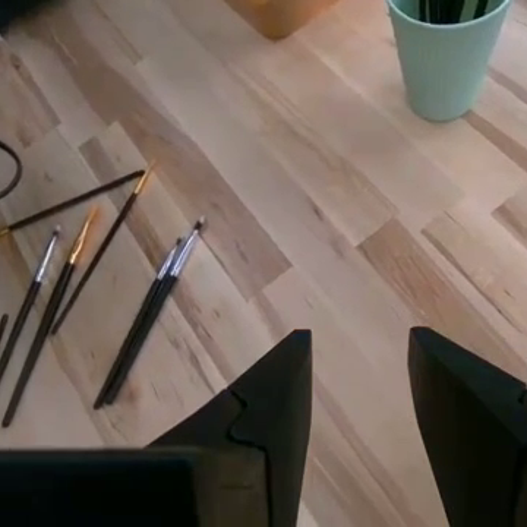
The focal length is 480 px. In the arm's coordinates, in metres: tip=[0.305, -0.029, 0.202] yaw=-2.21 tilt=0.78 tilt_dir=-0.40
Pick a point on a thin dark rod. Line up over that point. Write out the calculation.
Thin dark rod: at (2, 324)
Going straight down, the gripper lands at: (416, 419)
Offset right in the image ~ -0.321 m
Offset up in the image ~ 0.075 m
Image right, in the arm's axes = (cos(yaw), sin(yaw)) = (cos(-2.21), sin(-2.21)) = (-0.597, -0.803)
Image up, in the arm's axes = (-sin(yaw), cos(yaw)) = (0.803, -0.597)
Move = offset right * image right + offset up * image up = -0.321 * (-0.597, -0.803) + 0.075 * (0.803, -0.597) = (0.252, 0.213) m
Goal = tip + move = (0.305, -0.029) + (0.252, 0.213) = (0.557, 0.184) m
Distance to move = sqrt(0.252**2 + 0.213**2) = 0.330 m
Lined up before moving (within 0.02 m)? 0.330 >= 0.02, so no
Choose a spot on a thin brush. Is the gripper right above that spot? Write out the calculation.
Thin brush: at (54, 239)
Going straight down, the gripper lands at: (416, 419)
Offset right in the image ~ -0.290 m
Offset up in the image ~ 0.149 m
Image right, in the arm's axes = (cos(yaw), sin(yaw)) = (cos(-2.21), sin(-2.21)) = (-0.597, -0.803)
Image up, in the arm's axes = (-sin(yaw), cos(yaw)) = (0.803, -0.597)
Move = offset right * image right + offset up * image up = -0.290 * (-0.597, -0.803) + 0.149 * (0.803, -0.597) = (0.293, 0.144) m
Goal = tip + move = (0.305, -0.029) + (0.293, 0.144) = (0.598, 0.115) m
Distance to move = sqrt(0.293**2 + 0.144**2) = 0.326 m
Lined up (within 0.02 m)? 0.326 >= 0.02, so no
